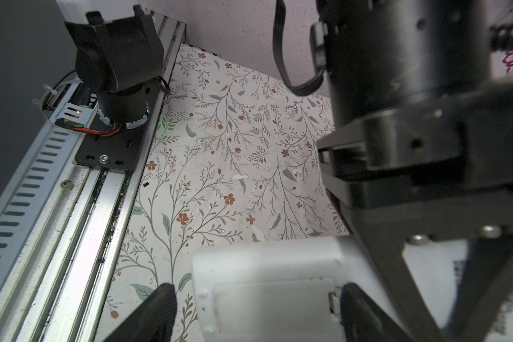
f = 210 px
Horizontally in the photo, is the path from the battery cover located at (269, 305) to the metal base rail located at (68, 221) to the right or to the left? Left.
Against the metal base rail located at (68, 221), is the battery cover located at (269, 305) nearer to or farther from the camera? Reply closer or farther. Closer.
